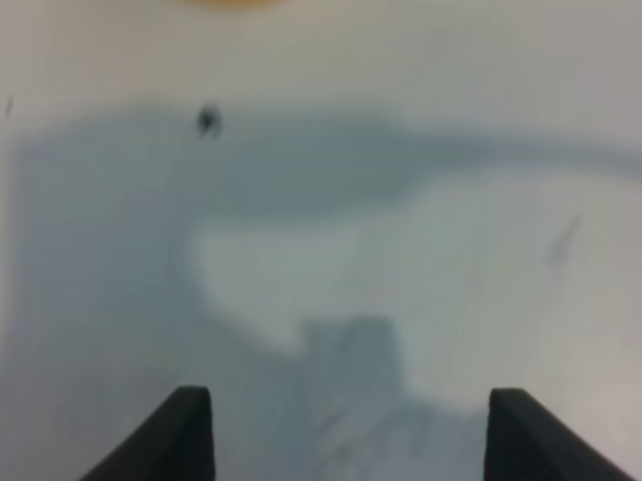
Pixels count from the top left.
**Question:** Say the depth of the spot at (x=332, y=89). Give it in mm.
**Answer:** The depth is 195 millimetres.

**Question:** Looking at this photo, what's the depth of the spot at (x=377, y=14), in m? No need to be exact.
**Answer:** Depth: 0.19 metres.

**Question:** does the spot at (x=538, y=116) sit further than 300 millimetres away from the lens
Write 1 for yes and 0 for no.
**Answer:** 0

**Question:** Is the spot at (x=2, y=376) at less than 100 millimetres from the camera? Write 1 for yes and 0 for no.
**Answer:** 0

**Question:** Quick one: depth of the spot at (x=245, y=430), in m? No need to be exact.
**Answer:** I'd say 0.19 metres.

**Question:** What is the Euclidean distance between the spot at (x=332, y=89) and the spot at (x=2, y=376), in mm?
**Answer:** Best guess: 134 millimetres.

